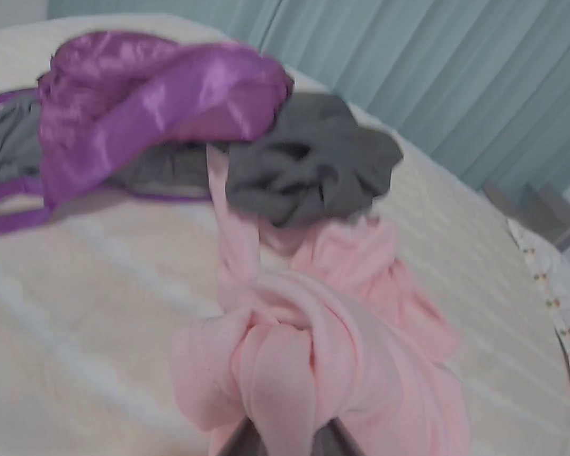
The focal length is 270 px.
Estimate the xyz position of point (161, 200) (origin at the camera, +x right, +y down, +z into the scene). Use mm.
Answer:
(-115, -27, 246)

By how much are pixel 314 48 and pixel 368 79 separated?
0.278 m

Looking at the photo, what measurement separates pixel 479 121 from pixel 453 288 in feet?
3.664

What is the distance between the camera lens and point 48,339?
0.127 meters

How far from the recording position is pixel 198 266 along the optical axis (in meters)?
0.213

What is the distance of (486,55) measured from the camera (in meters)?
0.907

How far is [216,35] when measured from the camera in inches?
35.56

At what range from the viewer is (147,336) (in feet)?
0.516

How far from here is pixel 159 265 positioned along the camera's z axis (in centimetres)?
19.8

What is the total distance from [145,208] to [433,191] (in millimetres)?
656

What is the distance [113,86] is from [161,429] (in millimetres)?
237

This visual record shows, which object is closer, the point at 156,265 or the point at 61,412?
the point at 61,412

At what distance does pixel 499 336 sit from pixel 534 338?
168mm

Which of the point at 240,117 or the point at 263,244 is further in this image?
the point at 263,244

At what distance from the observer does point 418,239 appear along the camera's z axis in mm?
416

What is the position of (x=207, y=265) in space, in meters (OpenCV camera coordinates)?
(-0.063, 0.030, 0.217)

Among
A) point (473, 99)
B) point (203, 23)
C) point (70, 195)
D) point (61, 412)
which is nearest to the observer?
point (61, 412)

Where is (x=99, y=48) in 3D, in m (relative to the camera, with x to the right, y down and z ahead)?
(-0.153, -0.154, 0.183)

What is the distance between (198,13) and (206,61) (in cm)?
136.4

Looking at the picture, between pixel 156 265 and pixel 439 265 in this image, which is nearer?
pixel 156 265

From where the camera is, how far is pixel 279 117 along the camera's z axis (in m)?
0.244

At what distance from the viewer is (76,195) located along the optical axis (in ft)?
0.676

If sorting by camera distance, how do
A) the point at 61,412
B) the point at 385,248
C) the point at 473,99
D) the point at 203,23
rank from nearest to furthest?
the point at 61,412 < the point at 385,248 < the point at 473,99 < the point at 203,23
